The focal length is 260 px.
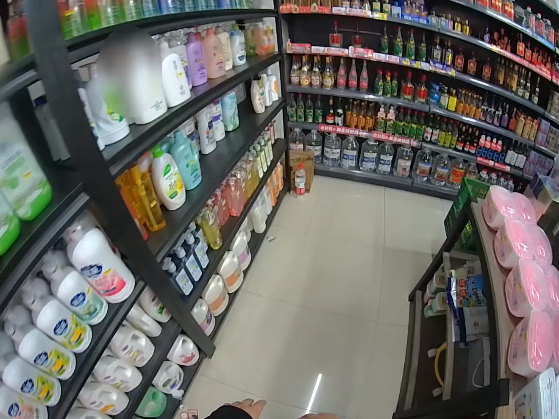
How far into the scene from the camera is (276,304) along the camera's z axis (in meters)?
1.464

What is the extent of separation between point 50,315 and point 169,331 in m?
0.527

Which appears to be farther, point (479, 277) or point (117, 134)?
point (479, 277)

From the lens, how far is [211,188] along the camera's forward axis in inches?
39.72

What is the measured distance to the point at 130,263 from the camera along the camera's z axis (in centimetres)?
64.4

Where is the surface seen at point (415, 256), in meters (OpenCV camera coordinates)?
(0.963, 0.323, 1.641)

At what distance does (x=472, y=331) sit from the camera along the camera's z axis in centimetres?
70.7

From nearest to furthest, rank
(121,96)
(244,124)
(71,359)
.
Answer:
(71,359) < (121,96) < (244,124)

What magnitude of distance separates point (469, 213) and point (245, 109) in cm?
135.2

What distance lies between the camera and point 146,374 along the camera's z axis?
70.4cm

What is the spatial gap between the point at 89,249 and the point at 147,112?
40.3 centimetres

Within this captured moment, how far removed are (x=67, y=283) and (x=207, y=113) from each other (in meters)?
0.856

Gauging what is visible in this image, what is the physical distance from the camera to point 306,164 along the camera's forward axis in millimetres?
1980

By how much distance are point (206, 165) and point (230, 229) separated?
1.104ft

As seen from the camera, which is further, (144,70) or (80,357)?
(144,70)

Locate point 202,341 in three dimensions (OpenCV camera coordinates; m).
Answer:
(-0.357, 0.634, 1.090)

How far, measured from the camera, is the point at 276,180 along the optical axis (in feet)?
6.178

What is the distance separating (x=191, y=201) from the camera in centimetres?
91.6

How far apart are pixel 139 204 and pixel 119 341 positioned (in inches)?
17.76

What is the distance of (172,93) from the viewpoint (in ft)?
2.274

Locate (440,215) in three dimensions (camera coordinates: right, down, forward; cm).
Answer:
(139.6, 5.1, 194.6)

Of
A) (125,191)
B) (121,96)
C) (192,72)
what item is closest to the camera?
(121,96)

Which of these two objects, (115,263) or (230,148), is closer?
(115,263)
